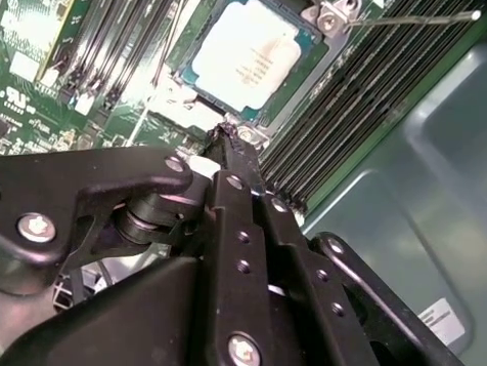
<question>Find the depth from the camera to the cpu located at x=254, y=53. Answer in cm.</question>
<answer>19.9 centimetres</answer>
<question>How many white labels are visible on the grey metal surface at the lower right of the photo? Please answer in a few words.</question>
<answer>One label</answer>
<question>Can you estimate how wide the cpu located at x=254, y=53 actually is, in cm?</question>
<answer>4.4 centimetres</answer>
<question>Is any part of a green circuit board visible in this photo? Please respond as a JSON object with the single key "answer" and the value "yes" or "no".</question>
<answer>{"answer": "yes"}</answer>
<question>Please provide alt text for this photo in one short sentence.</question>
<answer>A black mechanical gripper reaches over the exposed electronics of an open computer.</answer>
